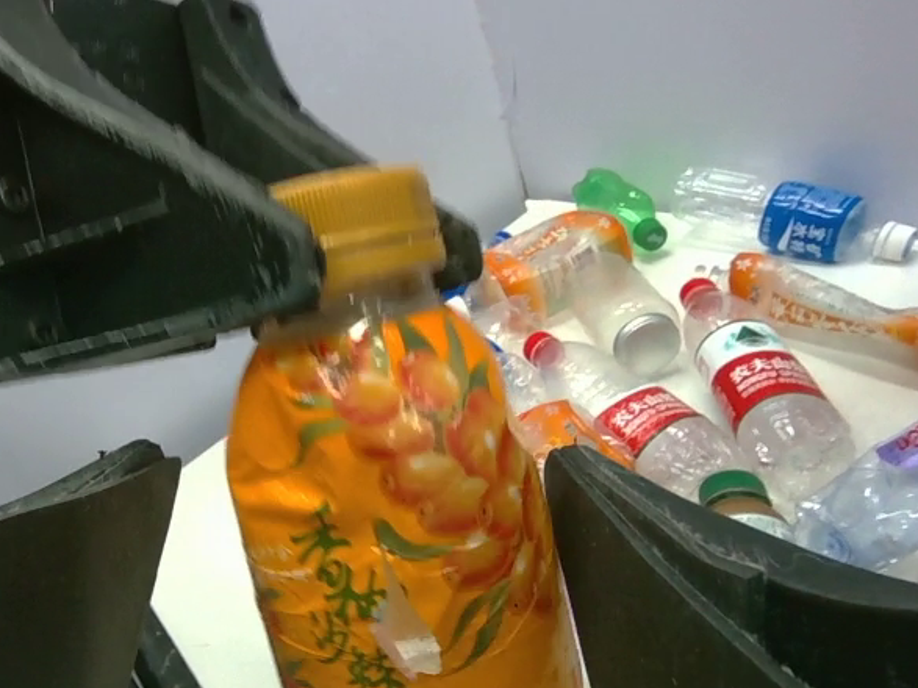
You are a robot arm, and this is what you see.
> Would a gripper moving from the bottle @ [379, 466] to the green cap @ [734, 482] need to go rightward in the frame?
yes
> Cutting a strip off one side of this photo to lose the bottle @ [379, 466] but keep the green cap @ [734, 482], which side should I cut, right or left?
left
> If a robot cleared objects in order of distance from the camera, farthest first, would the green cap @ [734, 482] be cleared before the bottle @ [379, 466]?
yes
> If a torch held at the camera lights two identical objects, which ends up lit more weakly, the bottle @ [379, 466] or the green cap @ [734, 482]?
the green cap
